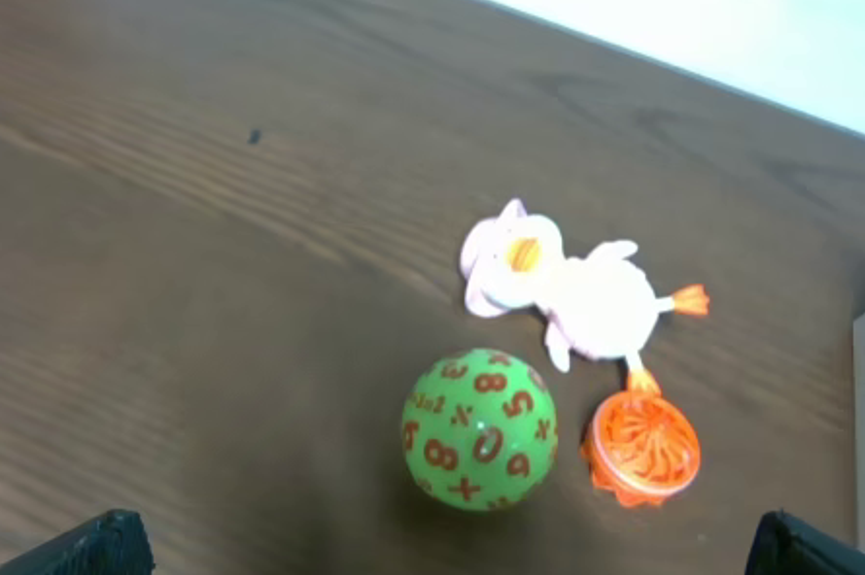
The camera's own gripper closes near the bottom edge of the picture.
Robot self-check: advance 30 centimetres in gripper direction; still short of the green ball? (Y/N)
N
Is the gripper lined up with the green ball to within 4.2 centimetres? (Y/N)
N
